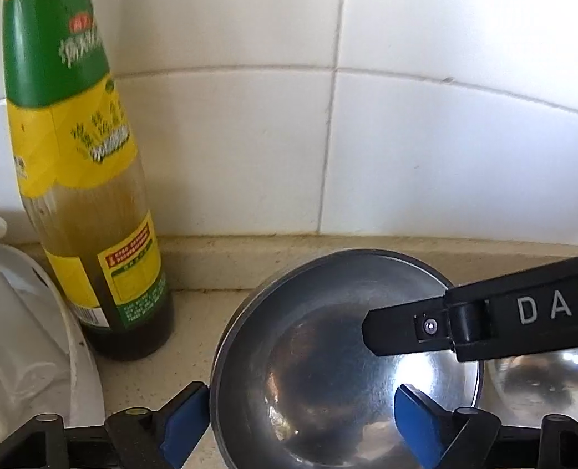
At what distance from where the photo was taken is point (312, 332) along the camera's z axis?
156 millimetres

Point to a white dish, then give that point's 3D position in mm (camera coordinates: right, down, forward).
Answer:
[47,358], at (-130, 61, 187)

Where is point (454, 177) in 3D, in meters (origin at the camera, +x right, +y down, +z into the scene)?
(0.115, -0.043, 0.276)

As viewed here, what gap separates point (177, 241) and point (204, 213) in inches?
1.19

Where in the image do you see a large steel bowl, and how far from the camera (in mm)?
(336,380), 157 mm

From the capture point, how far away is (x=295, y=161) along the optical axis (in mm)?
266

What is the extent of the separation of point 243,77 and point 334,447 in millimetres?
199

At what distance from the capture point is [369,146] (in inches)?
10.26

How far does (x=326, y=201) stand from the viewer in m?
0.288

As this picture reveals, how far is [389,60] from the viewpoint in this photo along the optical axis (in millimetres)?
224

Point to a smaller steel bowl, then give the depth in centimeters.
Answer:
[569,391], 21.0 centimeters

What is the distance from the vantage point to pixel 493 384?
198 millimetres

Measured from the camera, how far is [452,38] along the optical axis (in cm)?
21.3

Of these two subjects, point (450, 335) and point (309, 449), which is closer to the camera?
point (450, 335)

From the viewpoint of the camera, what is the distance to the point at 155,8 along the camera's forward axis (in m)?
0.198

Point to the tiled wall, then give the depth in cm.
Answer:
(419, 113), 24.5 cm

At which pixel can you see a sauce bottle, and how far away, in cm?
(86, 208), 18.2 cm

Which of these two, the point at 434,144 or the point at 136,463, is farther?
the point at 434,144

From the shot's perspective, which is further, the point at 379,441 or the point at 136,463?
the point at 379,441

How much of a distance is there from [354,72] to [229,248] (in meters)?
0.148

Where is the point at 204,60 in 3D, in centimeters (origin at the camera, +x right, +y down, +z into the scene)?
(-4.8, -10.1, 22.1)

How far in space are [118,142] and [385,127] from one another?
158mm
